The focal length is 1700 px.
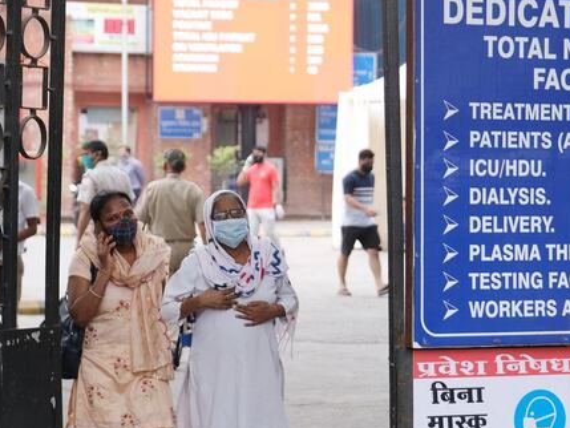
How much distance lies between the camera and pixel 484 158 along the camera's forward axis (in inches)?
227

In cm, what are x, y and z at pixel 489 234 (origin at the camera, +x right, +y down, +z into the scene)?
(70, 7, 578)

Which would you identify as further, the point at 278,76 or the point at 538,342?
the point at 278,76

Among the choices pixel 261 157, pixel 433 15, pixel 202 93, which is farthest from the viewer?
pixel 202 93

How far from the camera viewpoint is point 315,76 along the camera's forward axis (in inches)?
1917

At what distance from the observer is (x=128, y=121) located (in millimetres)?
49785

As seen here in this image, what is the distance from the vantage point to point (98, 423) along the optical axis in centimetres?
725

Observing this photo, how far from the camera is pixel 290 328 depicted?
745 cm

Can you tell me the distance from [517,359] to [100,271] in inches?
84.2

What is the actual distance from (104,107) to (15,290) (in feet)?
142

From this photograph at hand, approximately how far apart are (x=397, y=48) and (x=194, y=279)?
1921 millimetres

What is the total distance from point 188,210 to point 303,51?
34.3m

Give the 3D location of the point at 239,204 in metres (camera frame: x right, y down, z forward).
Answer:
(-0.19, -0.04, 7.34)

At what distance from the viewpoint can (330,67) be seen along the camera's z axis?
4878 cm

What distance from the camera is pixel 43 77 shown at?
23.7 ft

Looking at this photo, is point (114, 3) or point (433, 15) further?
point (114, 3)

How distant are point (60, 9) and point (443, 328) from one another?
230 centimetres

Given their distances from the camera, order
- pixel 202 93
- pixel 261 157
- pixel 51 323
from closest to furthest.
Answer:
pixel 51 323
pixel 261 157
pixel 202 93

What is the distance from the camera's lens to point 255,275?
287 inches

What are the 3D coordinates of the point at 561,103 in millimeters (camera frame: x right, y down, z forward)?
(950, -382, 5827)

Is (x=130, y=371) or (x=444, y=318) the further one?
(x=130, y=371)

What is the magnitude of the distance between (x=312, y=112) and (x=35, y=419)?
144ft

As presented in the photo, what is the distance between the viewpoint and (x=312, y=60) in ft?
159
